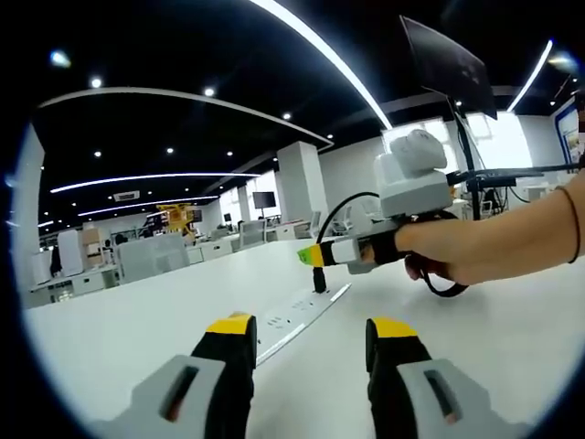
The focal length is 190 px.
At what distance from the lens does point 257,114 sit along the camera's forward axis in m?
2.78

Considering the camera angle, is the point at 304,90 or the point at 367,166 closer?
the point at 304,90

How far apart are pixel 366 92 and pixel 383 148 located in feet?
7.78

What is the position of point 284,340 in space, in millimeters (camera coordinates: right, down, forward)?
(-21, 109, 160)

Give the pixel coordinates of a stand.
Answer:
(473,163)

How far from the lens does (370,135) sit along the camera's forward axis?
4.53 meters

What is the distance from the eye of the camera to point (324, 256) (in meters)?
0.22

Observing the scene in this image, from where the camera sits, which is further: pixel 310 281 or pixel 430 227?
pixel 310 281

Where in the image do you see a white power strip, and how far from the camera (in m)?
(294, 318), 0.200 m

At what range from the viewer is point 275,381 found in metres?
0.10

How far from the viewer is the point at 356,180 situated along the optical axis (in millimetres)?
5021

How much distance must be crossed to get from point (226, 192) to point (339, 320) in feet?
19.96

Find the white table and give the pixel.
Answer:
[512, 347]

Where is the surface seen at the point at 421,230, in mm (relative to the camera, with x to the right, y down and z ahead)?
(96, 4, 141)

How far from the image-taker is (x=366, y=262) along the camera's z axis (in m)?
0.18

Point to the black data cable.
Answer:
(327, 220)

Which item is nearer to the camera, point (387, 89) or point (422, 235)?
point (422, 235)

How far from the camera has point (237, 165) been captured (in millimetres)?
5048

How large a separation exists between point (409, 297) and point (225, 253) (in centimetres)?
222.5

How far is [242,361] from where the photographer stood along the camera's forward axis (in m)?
0.07

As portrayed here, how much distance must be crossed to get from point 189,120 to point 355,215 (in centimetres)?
424.2
